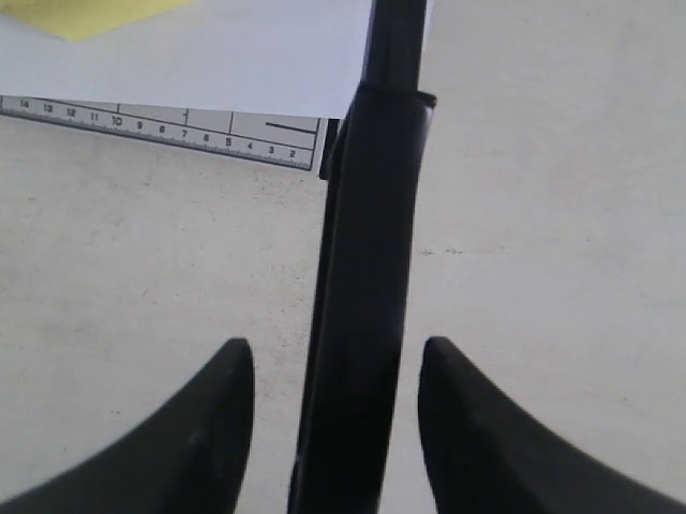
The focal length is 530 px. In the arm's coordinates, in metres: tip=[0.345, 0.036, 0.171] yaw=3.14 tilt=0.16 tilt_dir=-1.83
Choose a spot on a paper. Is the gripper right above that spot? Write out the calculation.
Paper: at (75, 20)
Where the gripper would land: (339, 374)
Offset right in the picture ≈ -0.100 m
Offset up in the picture ≈ 0.095 m
Picture right, in the arm's axes = (cos(yaw), sin(yaw)) = (cos(3.14), sin(3.14)) = (-1.000, 0.002)
Picture up, in the arm's axes = (-sin(yaw), cos(yaw)) = (-0.002, -1.000)
Move = offset right × picture right + offset up × picture up = -0.100 × (-1.000, 0.002) + 0.095 × (-0.002, -1.000) = (0.100, -0.095) m
New position = tip + move = (0.345, 0.036) + (0.100, -0.095) = (0.445, -0.059) m
Distance to move = √(0.100² + (-0.095)²) = 0.138 m
Lined up (within 0.02 m)? 0.138 ≥ 0.02, so no
